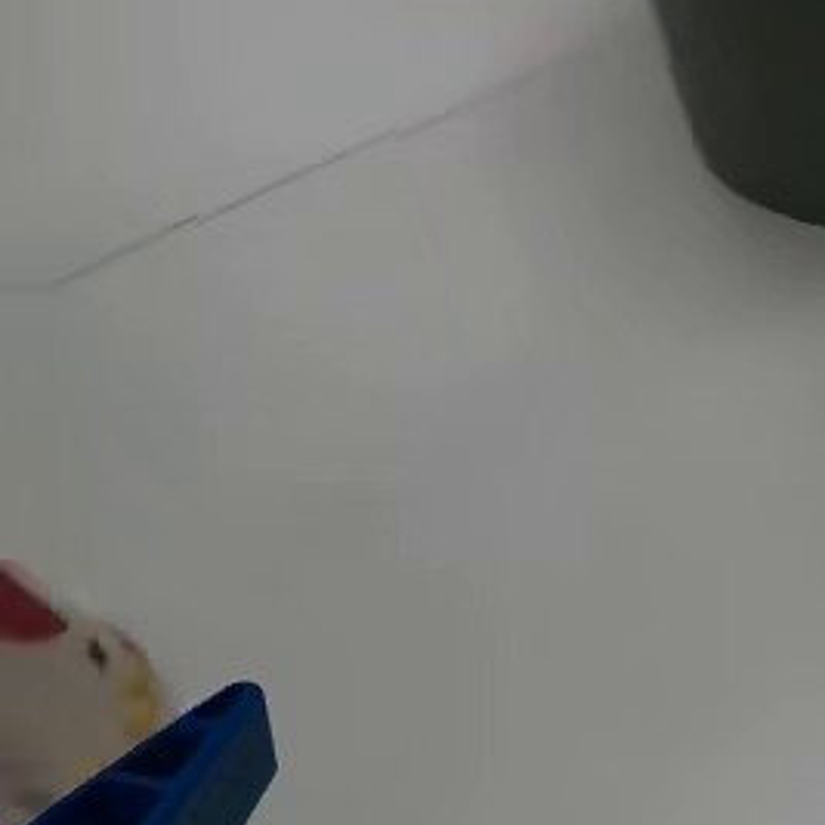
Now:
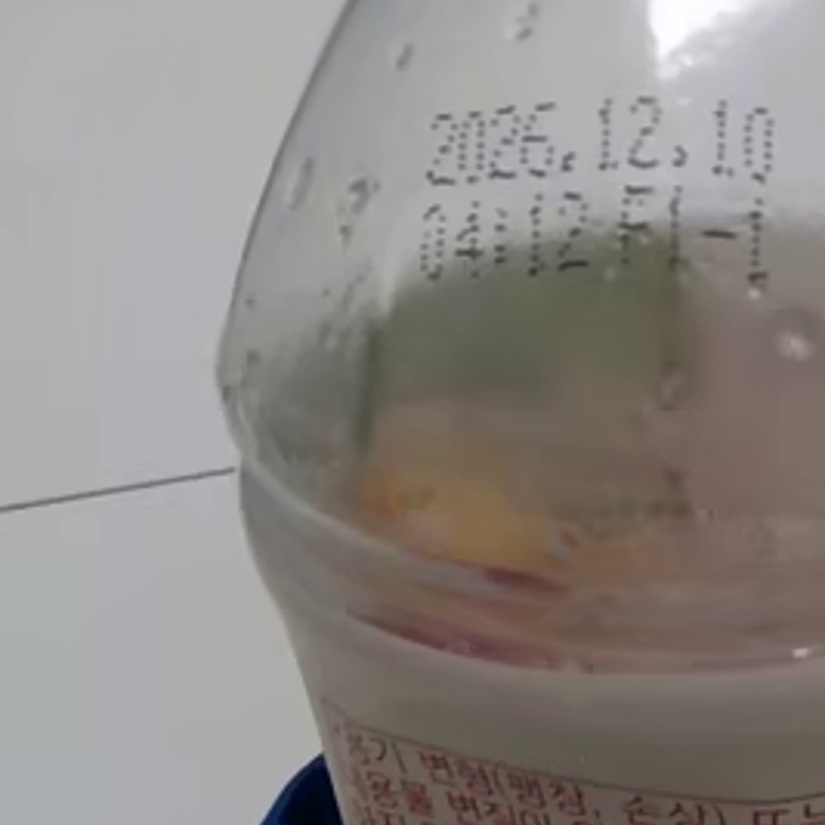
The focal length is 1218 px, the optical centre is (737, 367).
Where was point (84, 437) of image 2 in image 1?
out of view
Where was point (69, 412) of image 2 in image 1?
out of view
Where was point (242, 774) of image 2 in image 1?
out of view
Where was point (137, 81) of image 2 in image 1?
out of view
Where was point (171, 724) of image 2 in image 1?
out of view
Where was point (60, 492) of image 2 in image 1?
out of view
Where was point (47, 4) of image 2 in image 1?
out of view
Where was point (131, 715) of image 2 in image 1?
out of view
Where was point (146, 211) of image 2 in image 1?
out of view
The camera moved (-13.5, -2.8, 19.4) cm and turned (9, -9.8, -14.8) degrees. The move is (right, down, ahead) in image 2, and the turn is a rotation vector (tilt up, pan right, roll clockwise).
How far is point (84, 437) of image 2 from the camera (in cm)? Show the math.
Same point in image 1: out of view, so can't triangulate
Estimated depth ≈ 34.2 cm
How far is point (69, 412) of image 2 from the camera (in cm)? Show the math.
Same point in image 1: out of view, so can't triangulate
Estimated depth ≈ 34.9 cm
